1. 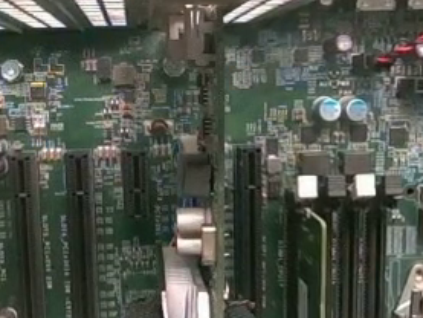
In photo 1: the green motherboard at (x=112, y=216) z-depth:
22 centimetres.
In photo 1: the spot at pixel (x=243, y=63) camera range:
22 centimetres.
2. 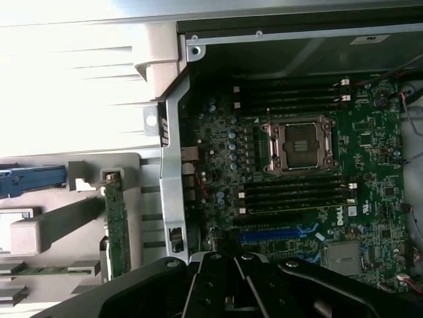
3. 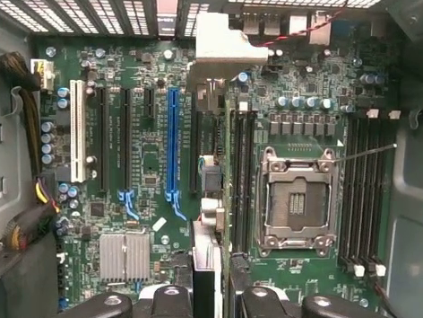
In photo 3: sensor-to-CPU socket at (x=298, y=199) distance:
33 centimetres.
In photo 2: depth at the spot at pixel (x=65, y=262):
36 centimetres.
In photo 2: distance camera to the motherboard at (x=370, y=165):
35 centimetres.
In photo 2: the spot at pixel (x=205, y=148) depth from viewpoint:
35 centimetres.
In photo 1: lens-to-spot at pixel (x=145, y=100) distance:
22 centimetres.
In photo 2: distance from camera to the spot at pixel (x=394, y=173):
35 centimetres.
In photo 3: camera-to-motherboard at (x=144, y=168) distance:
31 centimetres.
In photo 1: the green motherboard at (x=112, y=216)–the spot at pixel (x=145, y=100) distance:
4 centimetres.
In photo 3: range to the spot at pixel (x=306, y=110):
32 centimetres.
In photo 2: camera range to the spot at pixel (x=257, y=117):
35 centimetres.
